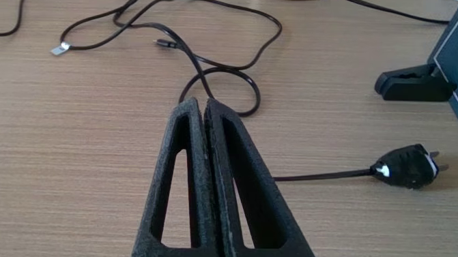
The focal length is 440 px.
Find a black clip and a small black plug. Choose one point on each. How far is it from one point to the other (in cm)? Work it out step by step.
Black clip: at (413, 83), depth ≈ 40.3 cm
Small black plug: at (405, 168), depth ≈ 34.1 cm
Offset in the image plane ≈ 8.4 cm
Depth offset = 40.3 - 34.1 = 6.2 cm
Total distance = sqrt(offset in the image plane^2 + depth offset^2) = sqrt(8.4^2 + 6.2^2) = 10.4 cm
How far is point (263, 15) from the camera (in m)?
0.497
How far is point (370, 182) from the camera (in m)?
0.349
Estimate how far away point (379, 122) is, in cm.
39.4
